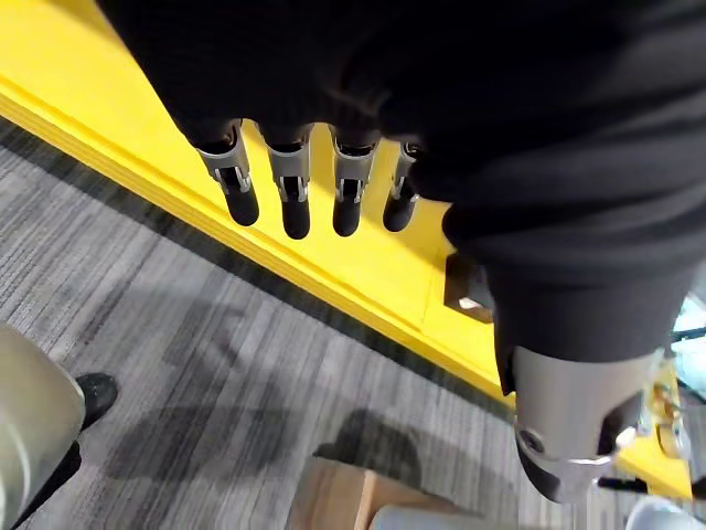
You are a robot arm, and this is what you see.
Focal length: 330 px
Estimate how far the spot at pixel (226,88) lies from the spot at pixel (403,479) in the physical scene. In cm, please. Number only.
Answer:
72.5
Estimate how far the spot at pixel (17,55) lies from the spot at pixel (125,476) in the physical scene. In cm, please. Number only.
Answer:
54.1
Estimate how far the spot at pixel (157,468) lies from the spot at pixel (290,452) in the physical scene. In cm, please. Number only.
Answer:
19.5
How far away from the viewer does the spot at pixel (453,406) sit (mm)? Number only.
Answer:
769
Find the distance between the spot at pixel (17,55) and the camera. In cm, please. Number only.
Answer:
36.8
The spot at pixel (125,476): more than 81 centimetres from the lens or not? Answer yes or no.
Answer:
no
